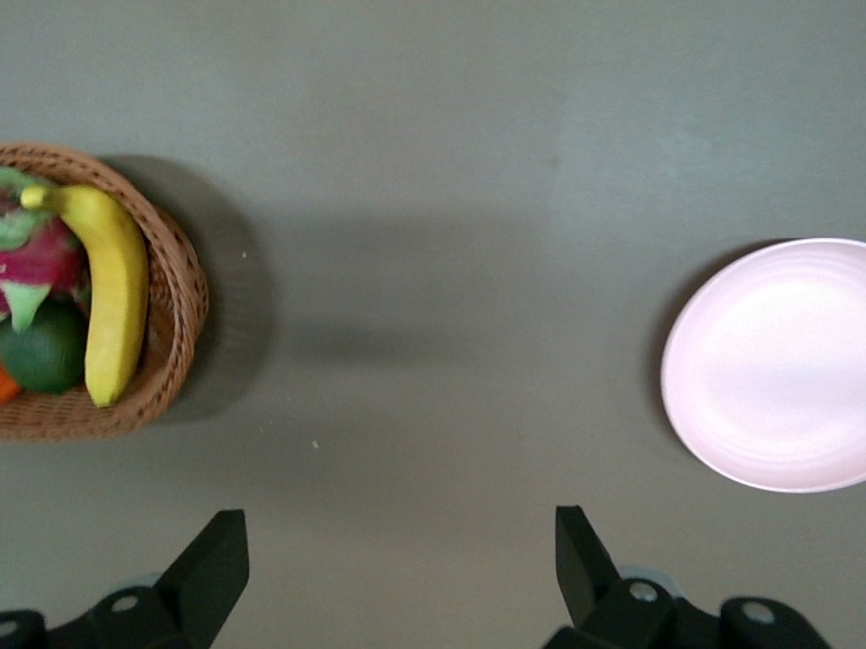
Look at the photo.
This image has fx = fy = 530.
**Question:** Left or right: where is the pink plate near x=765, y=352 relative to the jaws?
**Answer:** Right

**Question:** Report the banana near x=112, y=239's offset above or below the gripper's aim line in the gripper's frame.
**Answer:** Up: 9.9 cm

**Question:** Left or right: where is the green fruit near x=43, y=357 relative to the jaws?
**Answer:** Left

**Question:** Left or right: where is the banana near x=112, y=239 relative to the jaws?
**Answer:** Left

